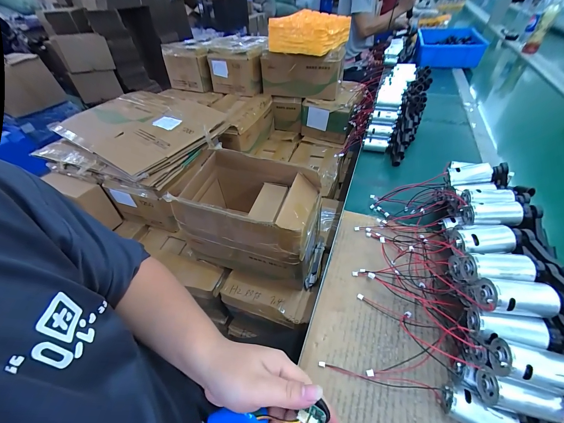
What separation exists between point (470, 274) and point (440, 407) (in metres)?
0.159

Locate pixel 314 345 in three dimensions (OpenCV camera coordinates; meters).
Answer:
(0.046, 0.186, 0.334)

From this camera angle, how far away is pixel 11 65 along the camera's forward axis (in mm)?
1659

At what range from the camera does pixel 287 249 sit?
523mm

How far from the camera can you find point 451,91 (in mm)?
920

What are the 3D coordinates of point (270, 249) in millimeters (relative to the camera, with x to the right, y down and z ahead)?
(-26, 86, 542)

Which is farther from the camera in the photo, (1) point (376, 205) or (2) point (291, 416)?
(1) point (376, 205)

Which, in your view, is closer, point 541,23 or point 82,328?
point 82,328

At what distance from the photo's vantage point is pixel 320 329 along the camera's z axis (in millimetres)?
347

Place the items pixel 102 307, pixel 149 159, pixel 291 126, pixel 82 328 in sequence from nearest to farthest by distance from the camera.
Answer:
pixel 82 328
pixel 102 307
pixel 149 159
pixel 291 126

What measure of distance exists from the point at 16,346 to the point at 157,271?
7.41 inches

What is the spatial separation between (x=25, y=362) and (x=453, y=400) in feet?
1.294

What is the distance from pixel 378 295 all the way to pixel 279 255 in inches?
9.10

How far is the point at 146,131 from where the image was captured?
77.6 centimetres

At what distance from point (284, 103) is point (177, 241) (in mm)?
816

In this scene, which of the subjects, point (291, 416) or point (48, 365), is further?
point (291, 416)

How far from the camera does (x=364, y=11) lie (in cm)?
148.5

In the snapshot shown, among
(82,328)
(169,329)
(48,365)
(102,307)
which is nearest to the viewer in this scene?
(48,365)

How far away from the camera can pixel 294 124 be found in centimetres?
126.4

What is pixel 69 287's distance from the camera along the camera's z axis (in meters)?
0.207

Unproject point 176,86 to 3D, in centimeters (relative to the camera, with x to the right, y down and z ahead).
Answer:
(-55.5, -65.5, 126.0)

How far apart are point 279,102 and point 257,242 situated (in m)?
0.892

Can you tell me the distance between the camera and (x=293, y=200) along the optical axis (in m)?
0.600
